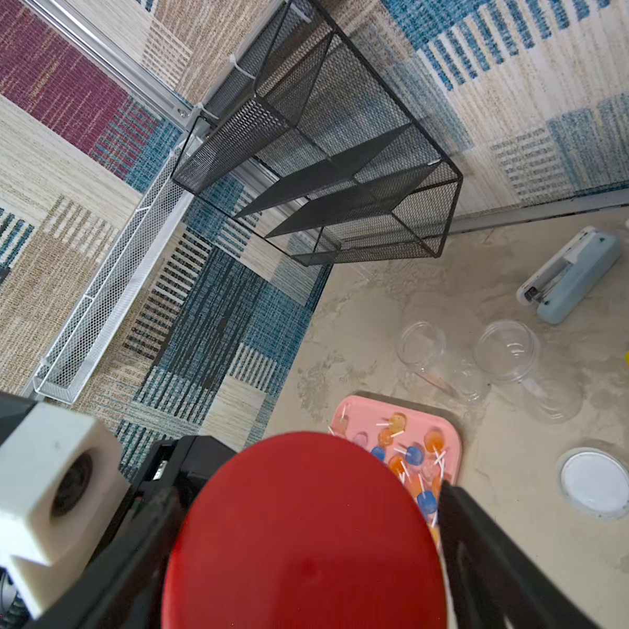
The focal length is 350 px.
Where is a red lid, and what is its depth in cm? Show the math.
Pixel: (305, 544)
Edges: (181, 530), (427, 530)
Span in pixels = 427 - 181 = 246 px
Real span ≈ 5.9 cm
Distance = focal length · real span / span in pixels = 350 · 5.9 / 246 = 8.4 cm
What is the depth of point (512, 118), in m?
0.42
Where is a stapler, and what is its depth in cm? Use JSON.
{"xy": [564, 280], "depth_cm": 38.7}
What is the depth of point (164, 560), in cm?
8.9
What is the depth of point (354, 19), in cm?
39.8
